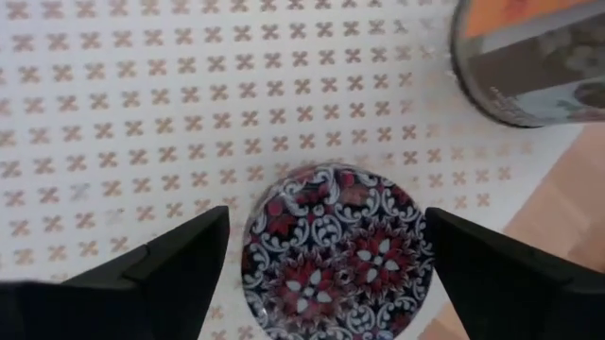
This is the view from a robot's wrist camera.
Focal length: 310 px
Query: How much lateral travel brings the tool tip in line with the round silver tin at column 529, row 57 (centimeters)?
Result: right: 6.3
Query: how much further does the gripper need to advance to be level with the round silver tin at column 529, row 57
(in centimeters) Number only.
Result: 0.9
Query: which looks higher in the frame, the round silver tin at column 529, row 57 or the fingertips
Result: the round silver tin at column 529, row 57
